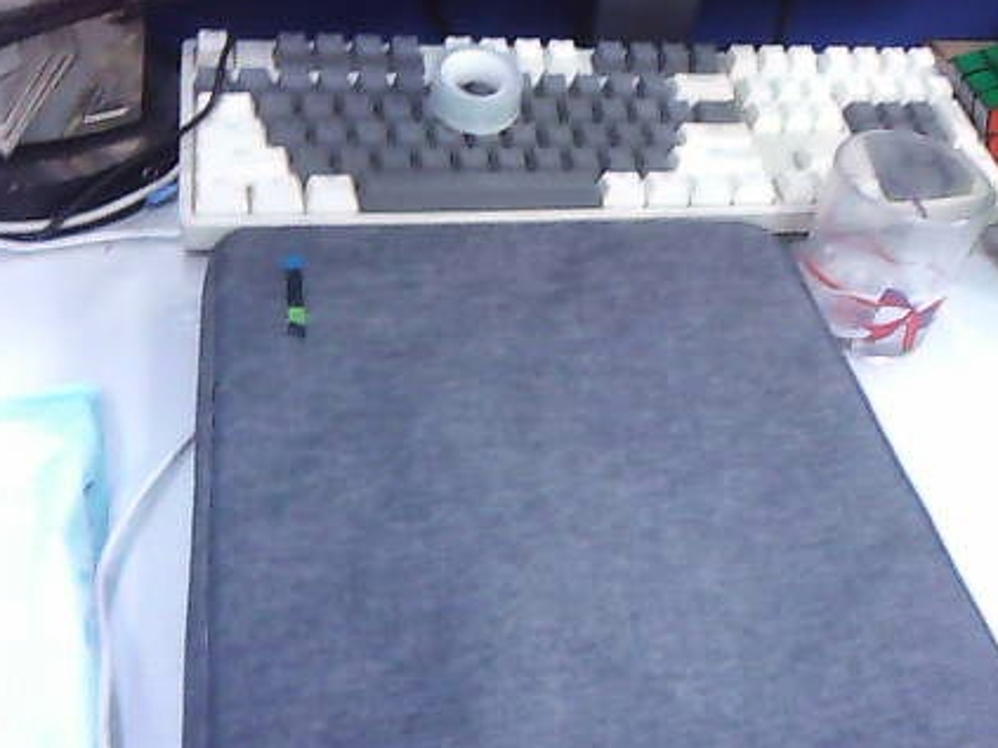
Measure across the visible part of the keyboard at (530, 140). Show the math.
Physical span ~ 42.8 cm
Edges: (185, 140), (980, 140)
Apparent span = 980 - 185 = 795 px
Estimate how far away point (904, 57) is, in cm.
65.8
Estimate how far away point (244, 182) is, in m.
0.49
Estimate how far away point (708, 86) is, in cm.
60.4
